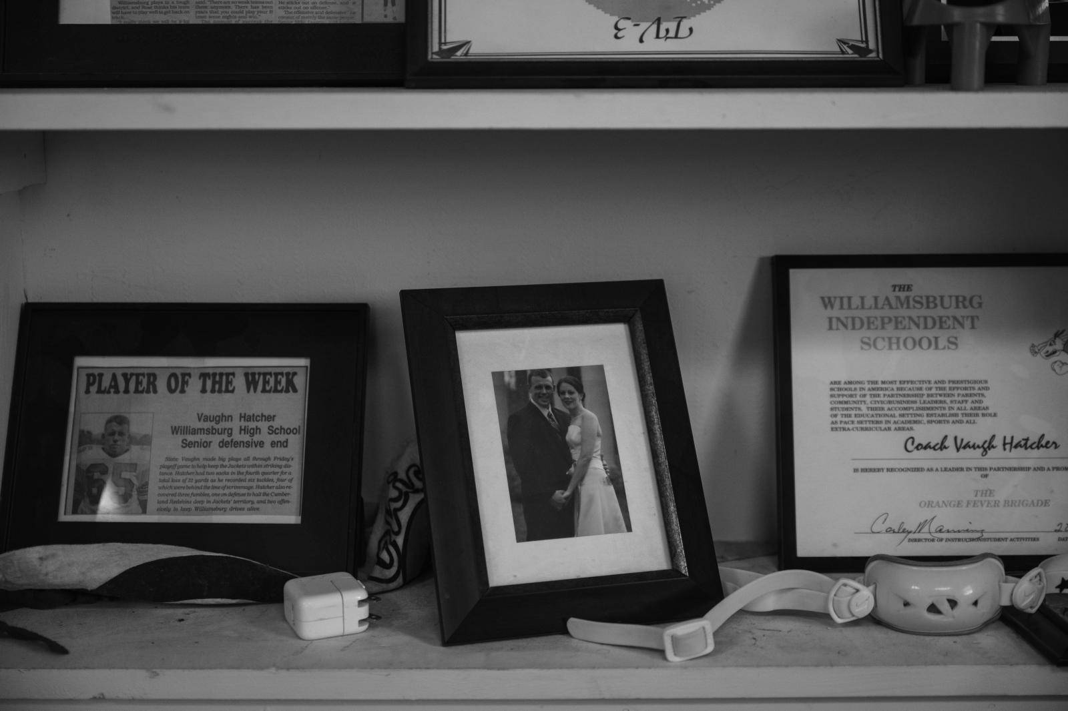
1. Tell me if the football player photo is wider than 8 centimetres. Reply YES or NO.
NO.
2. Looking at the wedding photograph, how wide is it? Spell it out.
Eight centimetres.
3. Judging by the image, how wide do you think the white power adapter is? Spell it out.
Four centimetres.
